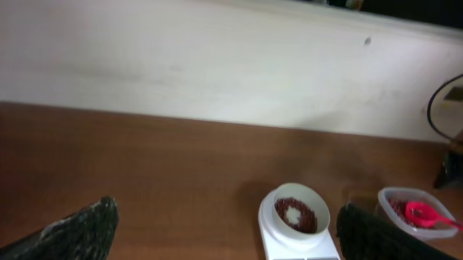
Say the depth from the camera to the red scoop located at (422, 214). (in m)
0.55 metres

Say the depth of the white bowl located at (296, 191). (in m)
0.53 metres

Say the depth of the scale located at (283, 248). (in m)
0.46 metres

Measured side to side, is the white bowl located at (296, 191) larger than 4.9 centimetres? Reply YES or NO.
YES

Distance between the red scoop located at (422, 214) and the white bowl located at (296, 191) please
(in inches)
12 inches

